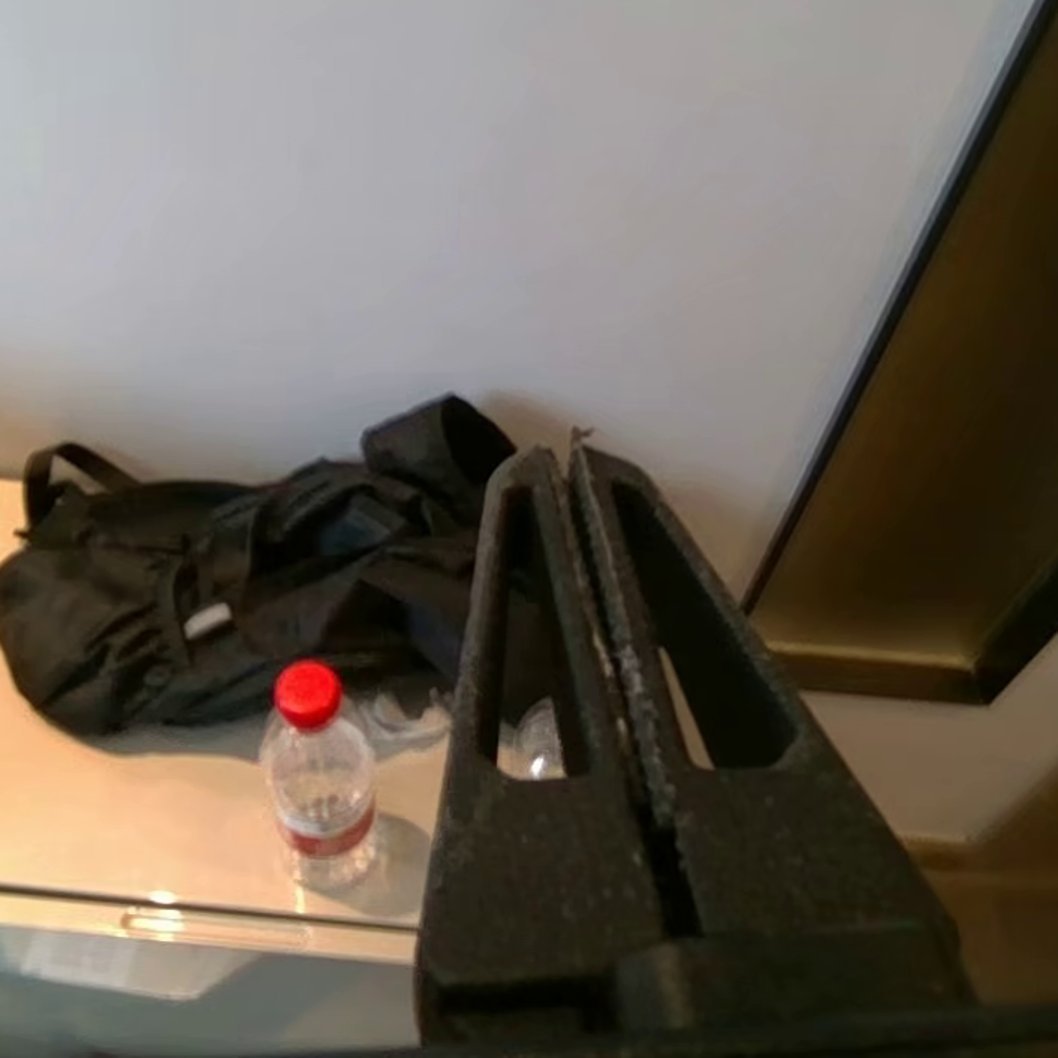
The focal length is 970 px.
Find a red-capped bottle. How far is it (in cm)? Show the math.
Position in the image: (319, 760)
Endpoints: (270, 788), (373, 758)
Size in the image = sqrt((373 - 270)^2 + (788 - 758)^2) = 107 px
Physical size: about 6.2 cm
Distance from the camera = focal length * physical size / size in the image = 970 * 6.2 / 107 = 56.2 cm
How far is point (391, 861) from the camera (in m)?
0.66
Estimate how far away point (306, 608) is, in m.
0.63
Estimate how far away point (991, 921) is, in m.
1.42
